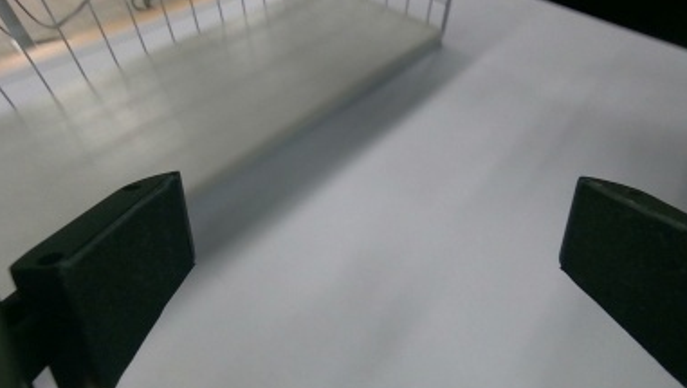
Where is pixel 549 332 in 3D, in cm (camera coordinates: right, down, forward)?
(10.5, 7.1, 19.6)

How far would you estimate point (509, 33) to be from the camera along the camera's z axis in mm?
399

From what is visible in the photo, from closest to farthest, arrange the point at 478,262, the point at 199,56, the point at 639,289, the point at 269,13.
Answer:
the point at 639,289, the point at 478,262, the point at 199,56, the point at 269,13

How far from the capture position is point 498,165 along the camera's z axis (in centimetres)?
27.5

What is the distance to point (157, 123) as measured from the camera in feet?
0.893

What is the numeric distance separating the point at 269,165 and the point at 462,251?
137 mm

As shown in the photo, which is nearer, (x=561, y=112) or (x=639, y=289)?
(x=639, y=289)

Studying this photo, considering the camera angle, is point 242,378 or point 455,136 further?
point 455,136

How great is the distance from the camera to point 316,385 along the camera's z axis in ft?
0.584

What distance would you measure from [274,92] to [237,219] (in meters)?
0.110

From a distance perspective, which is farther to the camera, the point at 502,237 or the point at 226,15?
the point at 226,15

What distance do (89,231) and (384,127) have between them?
25.1 centimetres

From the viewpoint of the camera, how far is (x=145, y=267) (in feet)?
0.242

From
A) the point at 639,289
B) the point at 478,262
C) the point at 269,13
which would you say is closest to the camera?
the point at 639,289

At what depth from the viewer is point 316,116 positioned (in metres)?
0.288

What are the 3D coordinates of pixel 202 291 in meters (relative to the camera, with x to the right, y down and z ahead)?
(-0.074, 0.051, 0.207)

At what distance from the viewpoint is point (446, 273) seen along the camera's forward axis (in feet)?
0.714

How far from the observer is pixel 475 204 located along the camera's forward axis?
251 millimetres

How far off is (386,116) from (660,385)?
22.9 cm

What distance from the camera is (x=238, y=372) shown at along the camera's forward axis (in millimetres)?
181

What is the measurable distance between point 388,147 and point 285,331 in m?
0.149

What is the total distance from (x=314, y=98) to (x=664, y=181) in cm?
25.7

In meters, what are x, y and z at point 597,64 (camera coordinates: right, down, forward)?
(0.242, -0.124, 0.367)
